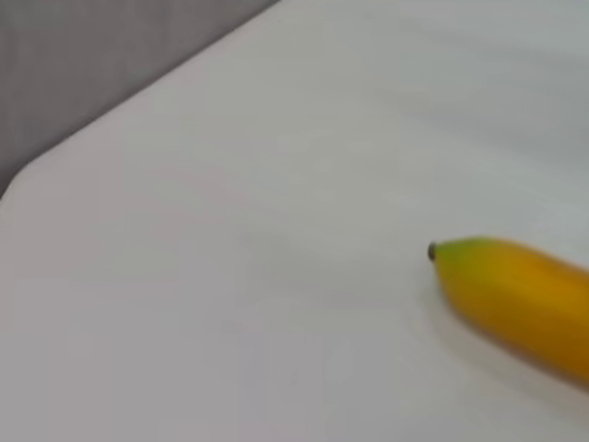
Looking at the point at (x=224, y=306) and the point at (x=45, y=165), what sits nearer the lens is the point at (x=224, y=306).
Looking at the point at (x=429, y=18) and the table at (x=257, y=298), what sits nearer the lens is the table at (x=257, y=298).
Looking at the point at (x=570, y=195) and the point at (x=343, y=427), what sits nearer the lens is the point at (x=343, y=427).
Looking at the point at (x=248, y=176) and the point at (x=440, y=315), what sits nearer the lens is the point at (x=440, y=315).
Going straight from the point at (x=248, y=176) to the table at (x=257, y=298) covers 101 millimeters.
